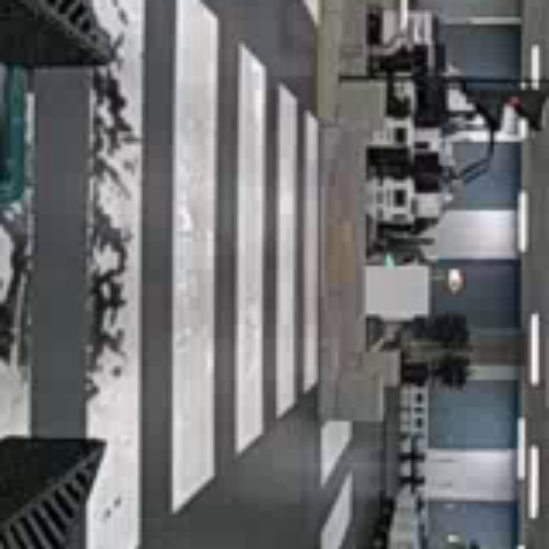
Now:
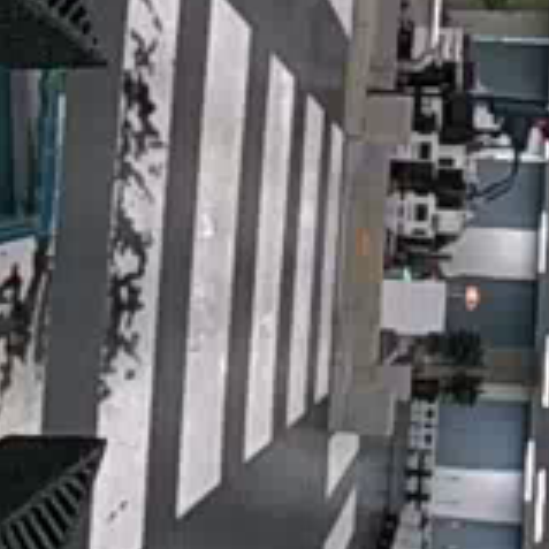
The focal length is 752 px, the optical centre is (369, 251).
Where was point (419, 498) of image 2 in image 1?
[414, 482]
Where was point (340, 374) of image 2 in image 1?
[327, 362]
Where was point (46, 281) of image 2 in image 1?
[26, 282]
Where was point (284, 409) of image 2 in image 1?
[274, 400]
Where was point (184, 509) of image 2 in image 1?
[179, 503]
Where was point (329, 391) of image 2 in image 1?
[318, 380]
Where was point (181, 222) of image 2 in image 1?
[159, 222]
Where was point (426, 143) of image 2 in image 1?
[401, 128]
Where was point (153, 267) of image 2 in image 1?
[134, 263]
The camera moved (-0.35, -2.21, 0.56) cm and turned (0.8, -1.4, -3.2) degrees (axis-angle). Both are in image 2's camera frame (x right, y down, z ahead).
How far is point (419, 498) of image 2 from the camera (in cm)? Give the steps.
In image 1: (414, 482)
Lens distortion: small
Corrected for the turn = (414, 482) rotated by (-0.8, 1.4, 3.2) degrees = (419, 497)
Disparity in y = 497 - 498 = -1 px, too small to triangulate
Depth ~ 1491.1 cm
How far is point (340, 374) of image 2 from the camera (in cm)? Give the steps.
In image 1: (327, 362)
Lens distortion: small
Corrected for the turn = (327, 362) rotated by (-0.8, 1.4, 3.2) degrees = (339, 371)
Disparity in y = 371 - 374 = -3 px, too small to triangulate
Depth ~ 673.5 cm
